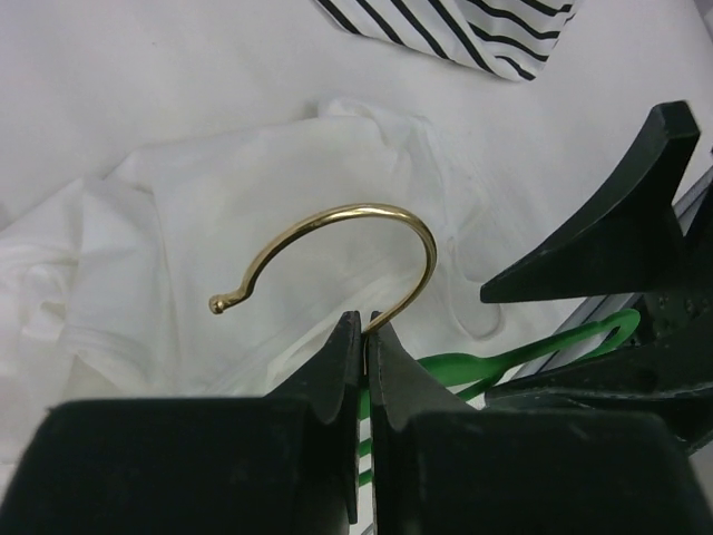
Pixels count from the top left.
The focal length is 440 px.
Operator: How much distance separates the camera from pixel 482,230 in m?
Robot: I'd estimate 0.332 meters.
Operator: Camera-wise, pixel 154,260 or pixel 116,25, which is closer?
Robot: Pixel 154,260 is closest.
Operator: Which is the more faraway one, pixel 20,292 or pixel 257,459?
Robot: It's pixel 20,292.
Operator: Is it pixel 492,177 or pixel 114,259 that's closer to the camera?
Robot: Pixel 114,259 is closer.
